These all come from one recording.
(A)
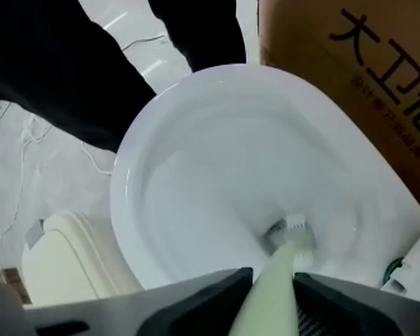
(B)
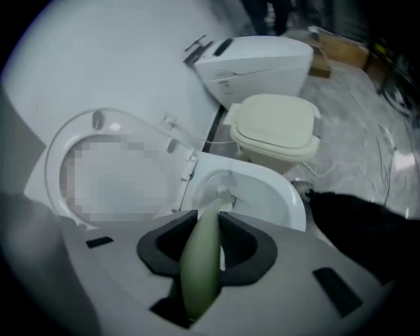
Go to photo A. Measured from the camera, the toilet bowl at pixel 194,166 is 35.4 centimeters away.
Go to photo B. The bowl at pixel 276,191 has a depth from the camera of 23.0 centimeters.
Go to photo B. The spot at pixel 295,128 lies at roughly 21.4 centimeters from the camera.
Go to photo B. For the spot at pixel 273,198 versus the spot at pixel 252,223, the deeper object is the spot at pixel 273,198.
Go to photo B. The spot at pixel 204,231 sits 8.7 centimeters from the camera.
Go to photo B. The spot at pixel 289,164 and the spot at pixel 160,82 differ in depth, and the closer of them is the spot at pixel 289,164.
